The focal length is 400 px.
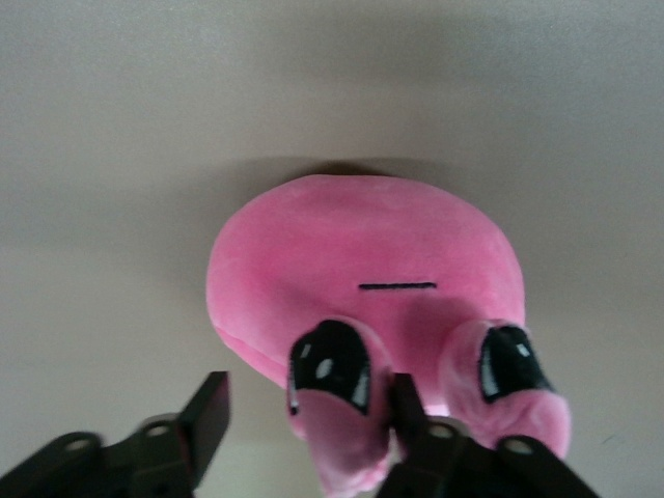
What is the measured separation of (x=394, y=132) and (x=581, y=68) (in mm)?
128

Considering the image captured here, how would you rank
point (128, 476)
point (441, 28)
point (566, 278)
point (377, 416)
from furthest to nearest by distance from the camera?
point (566, 278)
point (441, 28)
point (377, 416)
point (128, 476)

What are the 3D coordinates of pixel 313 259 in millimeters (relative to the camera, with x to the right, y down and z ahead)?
(-10, 3, 192)

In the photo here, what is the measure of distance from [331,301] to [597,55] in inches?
9.50

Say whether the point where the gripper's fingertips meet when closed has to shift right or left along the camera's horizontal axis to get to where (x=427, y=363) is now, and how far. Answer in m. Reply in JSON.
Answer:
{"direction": "right", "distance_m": 0.050}

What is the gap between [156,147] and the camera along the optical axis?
264mm

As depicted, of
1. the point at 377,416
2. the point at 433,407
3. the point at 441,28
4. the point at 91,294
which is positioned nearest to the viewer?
the point at 377,416

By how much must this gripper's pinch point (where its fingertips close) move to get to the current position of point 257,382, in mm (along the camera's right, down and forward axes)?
(-62, 58, 211)

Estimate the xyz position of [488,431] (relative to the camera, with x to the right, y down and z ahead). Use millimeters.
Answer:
(55, 64, 143)

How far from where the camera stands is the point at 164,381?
36.5 cm

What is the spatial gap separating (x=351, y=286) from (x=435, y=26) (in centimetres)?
17.4

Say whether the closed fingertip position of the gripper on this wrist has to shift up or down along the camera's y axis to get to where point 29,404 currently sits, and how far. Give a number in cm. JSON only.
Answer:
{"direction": "down", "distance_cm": 7.5}

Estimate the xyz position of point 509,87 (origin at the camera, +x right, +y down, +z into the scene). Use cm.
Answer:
(11.6, -11.0, 26.4)

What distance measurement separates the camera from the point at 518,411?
14.0cm

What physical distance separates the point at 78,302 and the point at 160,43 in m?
0.208

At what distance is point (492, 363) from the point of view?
14.9 cm

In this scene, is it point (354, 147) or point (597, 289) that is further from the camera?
point (597, 289)

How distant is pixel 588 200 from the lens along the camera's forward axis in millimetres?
311

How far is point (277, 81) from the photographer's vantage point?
251 mm

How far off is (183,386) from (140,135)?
228mm

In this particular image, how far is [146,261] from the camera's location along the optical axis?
0.999ft

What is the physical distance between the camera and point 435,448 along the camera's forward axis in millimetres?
105

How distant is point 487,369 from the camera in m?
0.148

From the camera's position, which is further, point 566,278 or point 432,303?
point 566,278

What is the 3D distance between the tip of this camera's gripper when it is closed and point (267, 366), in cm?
5.0

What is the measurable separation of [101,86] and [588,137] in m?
0.328

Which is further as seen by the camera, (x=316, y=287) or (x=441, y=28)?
(x=441, y=28)
